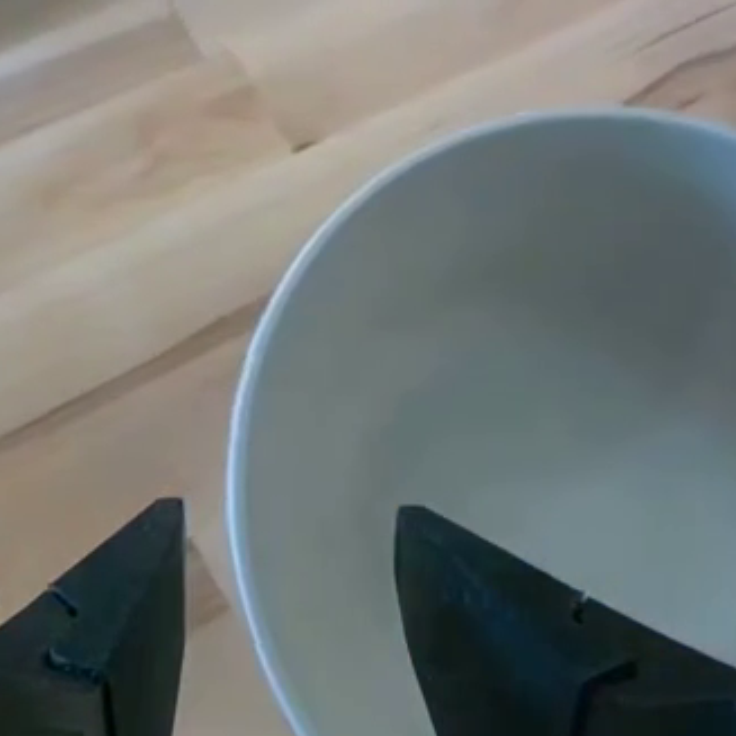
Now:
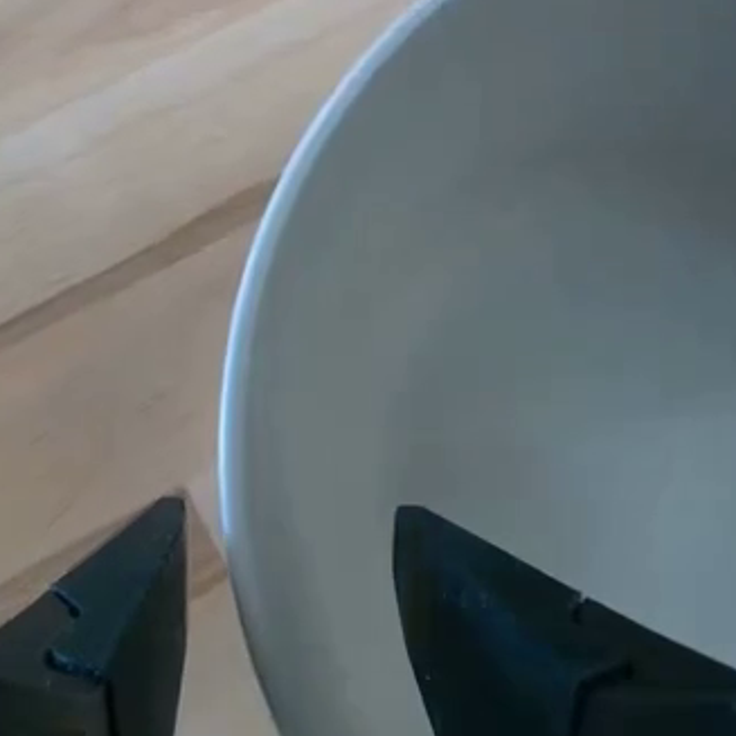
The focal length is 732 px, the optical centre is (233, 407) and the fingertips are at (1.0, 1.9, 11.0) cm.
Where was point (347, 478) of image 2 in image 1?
[321, 523]
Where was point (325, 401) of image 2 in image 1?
[303, 465]
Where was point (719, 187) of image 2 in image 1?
[586, 310]
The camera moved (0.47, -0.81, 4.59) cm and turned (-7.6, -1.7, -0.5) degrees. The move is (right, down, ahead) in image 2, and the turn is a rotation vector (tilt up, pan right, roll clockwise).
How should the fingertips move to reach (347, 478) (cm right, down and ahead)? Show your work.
In image 1: (321, 523)
Lens distortion: small
With the camera's turn undone = (321, 523) rotated by (7.6, 1.7, 0.5) degrees = (341, 426)
Parallax in y = 426 - 478 = -52 px
Pixels from centre = 426 - 407 = 19 px
Depth = (focal length · move down - pixels from centre · move ahead) / parallax = (732 · (-0.81) - 19 · 4.59) / (-52) = (-592.92 - 87.21) / (-52) = -680.13 / (-52) = 13.1 cm
Right of the camera = (x - centre x) · depth / focal length = (347 - 233) · 13.1 / 732 = 2.0 cm
Down from the camera = (y - centre y) · depth / focal length = (478 - 407) · 13.1 / 732 = 1.3 cm
Offset = (right, down, depth) - fingertips = (2.0, 1.3, 13.1) - (1.0, 1.9, 11.0) = (1.0, -0.6, 2.1) cm
Would the fingertips close on that exact spot? no
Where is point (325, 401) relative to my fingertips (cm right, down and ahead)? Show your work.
In image 1: (303, 465)
Lens distortion: small
With the camera's turn undone = (303, 465) rotated by (7.6, 1.7, 0.5) degrees = (325, 368)
Parallax in y = 368 - 401 = -33 px
Pixels from centre = 368 - 407 = -39 px
Depth = (focal length · move down - pixels from centre · move ahead) / parallax = (732 · (-0.81) - (-39) · 4.59) / (-33) = (-592.92 - (-179.01)) / (-33) = -413.91 / (-33) = 12.5 cm
Right of the camera = (x - centre x) · depth / focal length = (325 - 233) · 12.5 / 732 = 1.6 cm
Down from the camera = (y - centre y) · depth / focal length = (401 - 407) · 12.5 / 732 = -0.1 cm
Offset = (right, down, depth) - fingertips = (1.6, -0.1, 12.5) - (1.0, 1.9, 11.0) = (0.6, -2.0, 1.5) cm
Would the fingertips close on that exact spot? no
